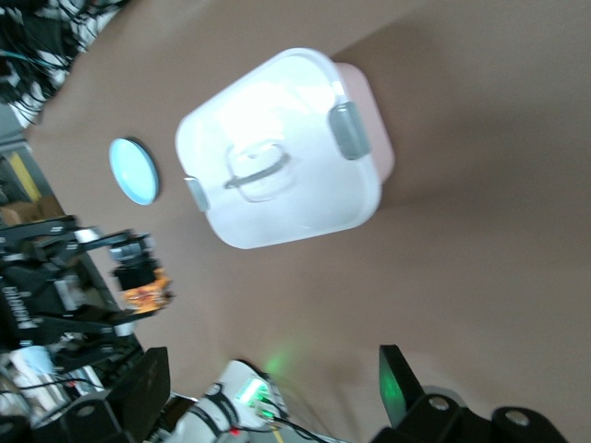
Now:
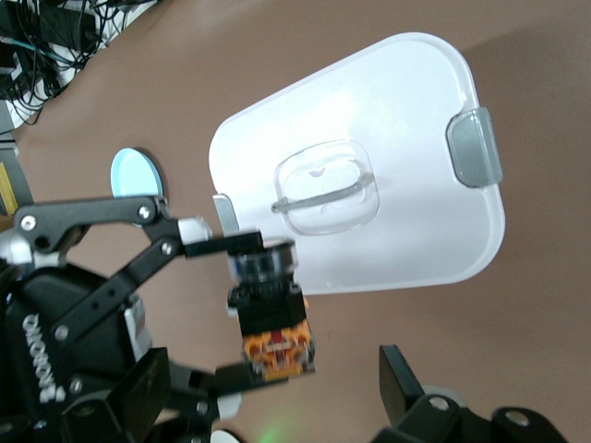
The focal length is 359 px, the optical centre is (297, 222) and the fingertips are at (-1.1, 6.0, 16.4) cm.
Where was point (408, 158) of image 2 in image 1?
[308, 141]
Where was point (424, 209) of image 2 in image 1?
[324, 178]
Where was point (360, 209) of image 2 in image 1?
[287, 180]
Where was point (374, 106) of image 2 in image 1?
[280, 105]
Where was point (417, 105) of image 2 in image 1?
[307, 103]
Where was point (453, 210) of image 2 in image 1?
[342, 177]
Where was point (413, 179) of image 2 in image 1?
[314, 156]
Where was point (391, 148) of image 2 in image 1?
[296, 134]
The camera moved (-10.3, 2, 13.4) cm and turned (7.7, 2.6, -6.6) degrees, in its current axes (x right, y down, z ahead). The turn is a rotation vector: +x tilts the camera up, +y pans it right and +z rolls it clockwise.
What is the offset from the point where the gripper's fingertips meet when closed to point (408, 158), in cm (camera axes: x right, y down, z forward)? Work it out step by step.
Match in image 1: (308, 141)
Lens distortion: small
Corrected for the turn = (308, 141) rotated by (-7.7, -2.6, 6.6) degrees = (298, 191)
Shift in x = 298 - 408 = -110 px
Pixels from centre = 298 - 297 = 1 px
Depth = (focal length * move right - pixels from centre * move ahead) / shift = (359 * (-10.3) - 1 * 13.4) / (-110) = (-3697.7 - 13.4) / (-110) = -3711.1 / (-110) = 33.7 cm
Right of the camera = (x - centre x) * depth / focal length = (408 - 297) * 33.7 / 359 = 10.4 cm
Down from the camera = (y - centre y) * depth / focal length = (158 - 222) * 33.7 / 359 = -6.0 cm
Offset = (right, down, depth) - fingertips = (10.4, -6.0, 33.7) - (-1.1, 6.0, 16.4) = (11.5, -12.0, 17.3) cm
Between the fingers? no
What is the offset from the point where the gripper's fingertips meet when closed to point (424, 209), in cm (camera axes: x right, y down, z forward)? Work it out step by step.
Match in image 1: (324, 178)
Lens distortion: small
Corrected for the turn = (324, 178) rotated by (-7.7, -2.6, 6.6) degrees = (310, 229)
Shift in x = 310 - 424 = -114 px
Pixels from centre = 310 - 297 = 13 px
Depth = (focal length * move right - pixels from centre * move ahead) / shift = (359 * (-10.3) - 13 * 13.4) / (-114) = (-3697.7 - 174.2) / (-114) = -3871.9 / (-114) = 34.0 cm
Right of the camera = (x - centre x) * depth / focal length = (424 - 297) * 34.0 / 359 = 12.0 cm
Down from the camera = (y - centre y) * depth / focal length = (209 - 222) * 34.0 / 359 = -1.2 cm
Offset = (right, down, depth) - fingertips = (12.0, -1.2, 34.0) - (-1.1, 6.0, 16.4) = (13.1, -7.2, 17.6) cm
Between the fingers? no
